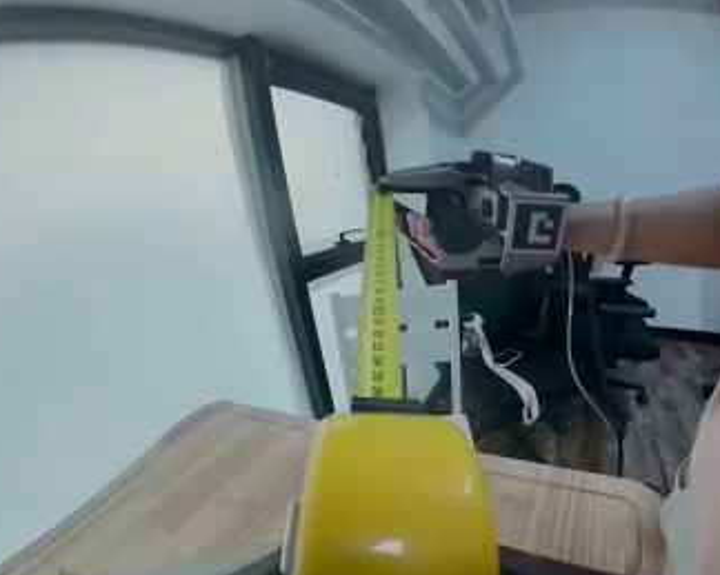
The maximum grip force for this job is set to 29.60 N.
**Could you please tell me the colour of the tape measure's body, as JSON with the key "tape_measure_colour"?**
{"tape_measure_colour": "yellow"}

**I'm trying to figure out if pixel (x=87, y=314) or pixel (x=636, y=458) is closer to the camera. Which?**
pixel (x=87, y=314)

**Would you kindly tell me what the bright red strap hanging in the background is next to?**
The strap hanging in the background is white rather than red, and it is next to a pale slatted chair.

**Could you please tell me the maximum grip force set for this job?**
29.60 N

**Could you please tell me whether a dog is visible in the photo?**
No, there isn't.

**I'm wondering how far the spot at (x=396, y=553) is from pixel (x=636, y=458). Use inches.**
68.0

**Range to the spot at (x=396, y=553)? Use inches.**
2.1

